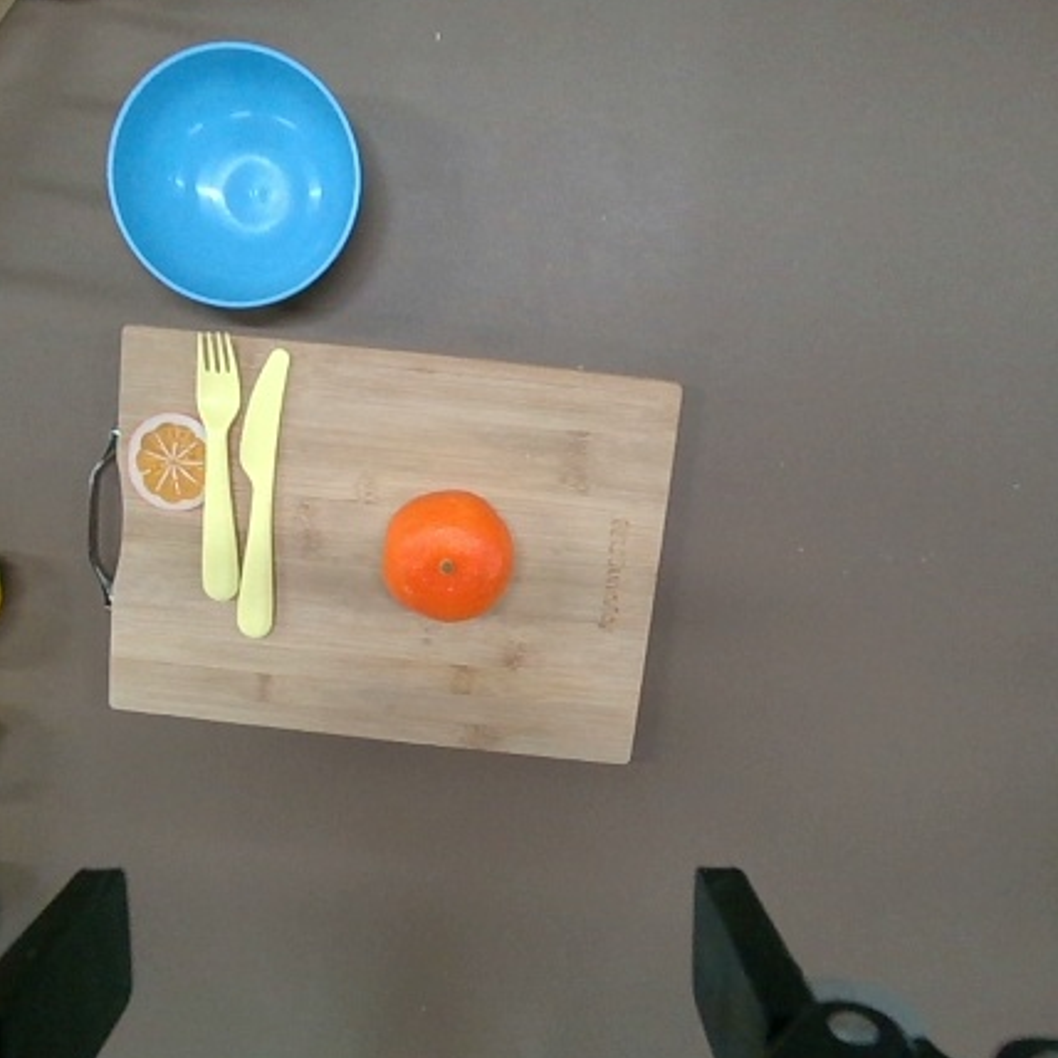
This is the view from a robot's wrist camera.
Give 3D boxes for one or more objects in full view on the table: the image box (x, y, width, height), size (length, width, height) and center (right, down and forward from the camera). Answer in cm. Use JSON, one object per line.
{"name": "blue bowl", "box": [106, 42, 255, 267], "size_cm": [13.3, 12.9, 4.5], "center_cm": [-15.9, -19.3, 52.2]}

